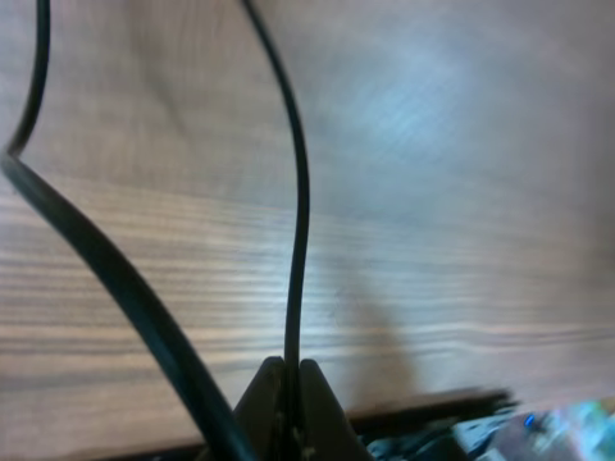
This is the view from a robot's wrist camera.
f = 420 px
Q1. How far is the surface at x=333, y=92 from me, looking through this camera?
(A) 224 millimeters (B) 330 millimeters (C) 720 millimeters (D) 488 millimeters
A1. A

Q2. Distance of the surface at x=569, y=266 from the lens?
(A) 703 millimeters (B) 421 millimeters
A2. B

Q3. Give me the range from the camera to the surface at x=424, y=423.
(A) 2516 millimeters (B) 453 millimeters (C) 1421 millimeters (D) 802 millimeters
A3. B

Q4. Based on this photo, what's the distance between the surface at x=391, y=112 and the surface at x=72, y=123?
(A) 168 millimeters (B) 107 millimeters (C) 414 millimeters (D) 264 millimeters
A4. A

Q5. What's the camera depth reading for the surface at x=108, y=368?
(A) 81 millimeters (B) 145 millimeters (C) 261 millimeters
A5. C

Q6. Is the surface at x=391, y=112 in front of the surface at x=119, y=88, as seen from the camera?
(A) No (B) Yes
A6. A

